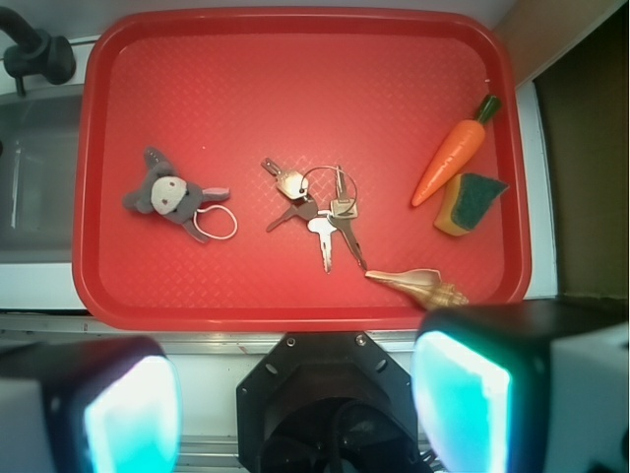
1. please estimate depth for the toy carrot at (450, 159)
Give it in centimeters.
It's about 28.5 centimeters away.
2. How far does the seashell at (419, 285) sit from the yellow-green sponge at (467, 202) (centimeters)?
It's about 8.4 centimeters.
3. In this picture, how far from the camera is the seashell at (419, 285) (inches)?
Approximately 11.0 inches.
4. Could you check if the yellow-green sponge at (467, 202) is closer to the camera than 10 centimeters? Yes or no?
no
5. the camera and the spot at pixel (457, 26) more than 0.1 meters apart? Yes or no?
yes
